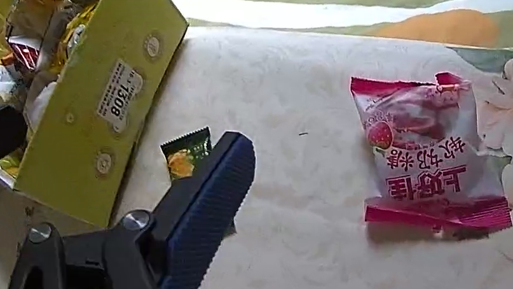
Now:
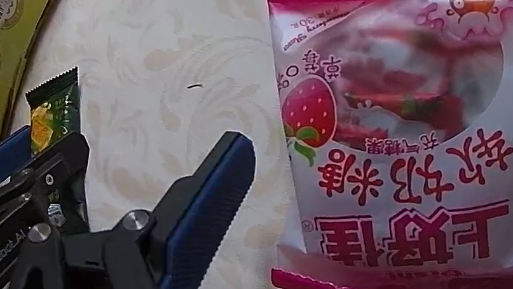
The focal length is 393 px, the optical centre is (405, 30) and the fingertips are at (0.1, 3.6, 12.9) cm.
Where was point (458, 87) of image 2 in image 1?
[441, 121]
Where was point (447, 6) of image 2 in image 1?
[435, 89]
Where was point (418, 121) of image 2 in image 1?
[426, 136]
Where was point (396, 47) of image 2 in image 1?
[415, 107]
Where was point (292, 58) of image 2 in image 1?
[370, 115]
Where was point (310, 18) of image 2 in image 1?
[373, 97]
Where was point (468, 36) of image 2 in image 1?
[444, 101]
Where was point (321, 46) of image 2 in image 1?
[383, 109]
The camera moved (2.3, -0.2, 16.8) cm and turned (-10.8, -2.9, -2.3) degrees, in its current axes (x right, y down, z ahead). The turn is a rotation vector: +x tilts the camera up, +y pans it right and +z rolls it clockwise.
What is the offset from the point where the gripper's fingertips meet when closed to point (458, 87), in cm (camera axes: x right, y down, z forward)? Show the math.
Same point in image 1: (441, 121)
Lens distortion: too large to triangulate
Depth by eye ≈ 11.1 cm
Right of the camera = (x - centre x) * depth / focal length = (458 - 405) * 11.1 / 393 = 1.5 cm
Down from the camera = (y - centre y) * depth / focal length = (87 - 30) * 11.1 / 393 = 1.6 cm
Offset = (right, down, depth) - fingertips = (1.5, 1.6, 11.1) - (0.1, 3.6, 12.9) = (1.4, -2.0, -1.8) cm
Would the fingertips close on that exact spot? no
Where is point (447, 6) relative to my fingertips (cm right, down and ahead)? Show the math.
Same point in image 1: (435, 89)
Lens distortion: too large to triangulate
Depth by eye ≈ 11.8 cm
Right of the camera = (x - centre x) * depth / focal length = (447 - 405) * 11.8 / 393 = 1.3 cm
Down from the camera = (y - centre y) * depth / focal length = (6 - 30) * 11.8 / 393 = -0.7 cm
Offset = (right, down, depth) - fingertips = (1.3, -0.7, 11.8) - (0.1, 3.6, 12.9) = (1.2, -4.3, -1.1) cm
Would the fingertips close on that exact spot? no
